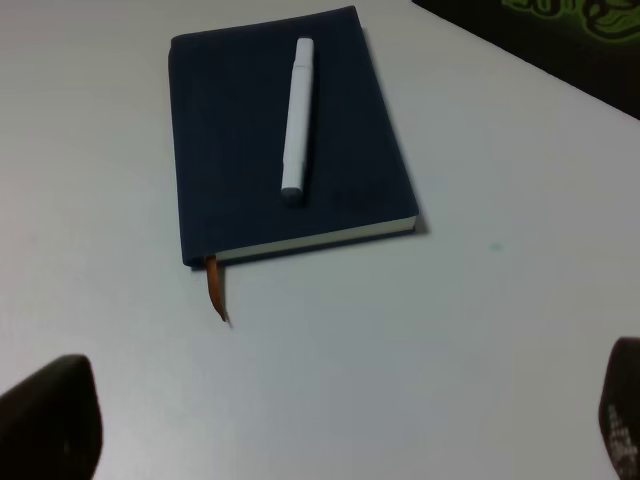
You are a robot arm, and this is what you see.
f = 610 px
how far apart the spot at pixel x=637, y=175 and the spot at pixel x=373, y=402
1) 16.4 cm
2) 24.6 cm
2
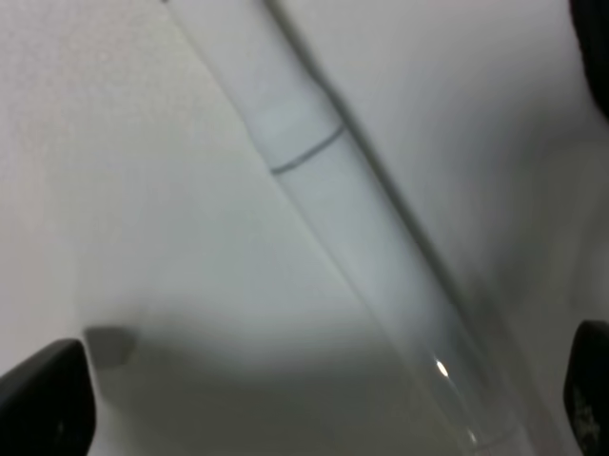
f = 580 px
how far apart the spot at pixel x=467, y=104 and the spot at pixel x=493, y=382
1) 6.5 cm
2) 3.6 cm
1
